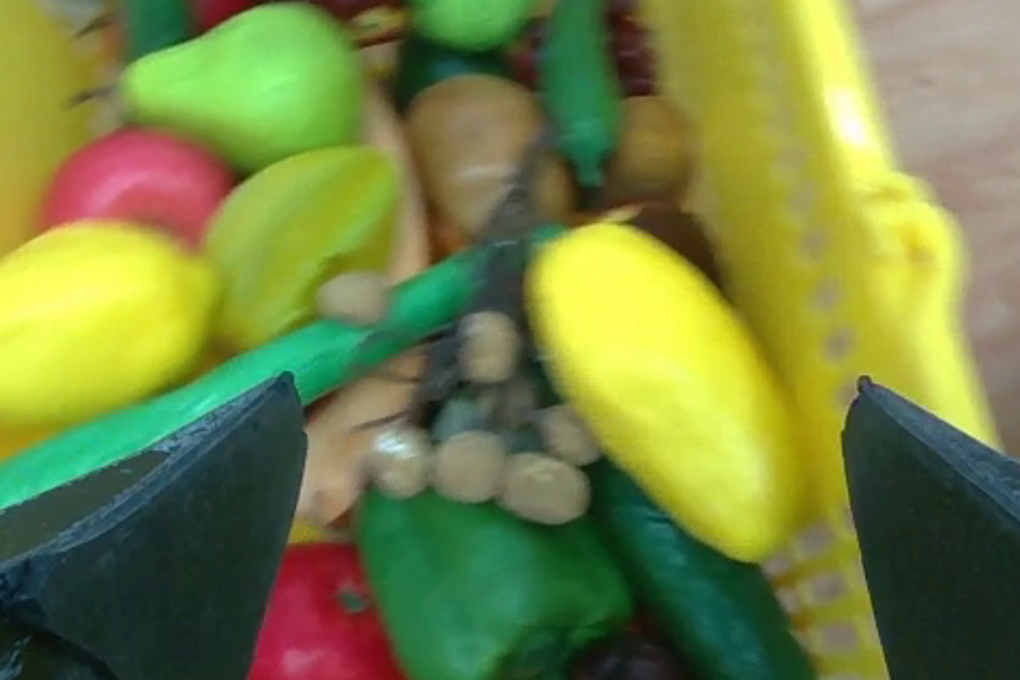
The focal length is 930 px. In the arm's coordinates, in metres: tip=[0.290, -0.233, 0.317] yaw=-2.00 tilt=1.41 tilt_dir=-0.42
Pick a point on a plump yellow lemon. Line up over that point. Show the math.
Plump yellow lemon: pixel (69, 329)
Where the gripper would land: (592, 609)
Gap right in the picture ~ -0.164 m
Gap up in the picture ~ 0.075 m
Picture right, in the arm's axes = (cos(yaw), sin(yaw)) = (cos(-2.00), sin(-2.00)) = (-0.416, -0.909)
Picture up, in the arm's axes = (-sin(yaw), cos(yaw)) = (0.909, -0.416)
Move = gap right * picture right + gap up * picture up = -0.164 * (-0.416, -0.909) + 0.075 * (0.909, -0.416) = (0.136, 0.118) m
New position = tip + move = (0.290, -0.233) + (0.136, 0.118) = (0.426, -0.115) m
Distance to move = sqrt(0.136**2 + 0.118**2) = 0.180 m
Lined up to begin with (within 0.02 m)? 0.180 >= 0.02, so no
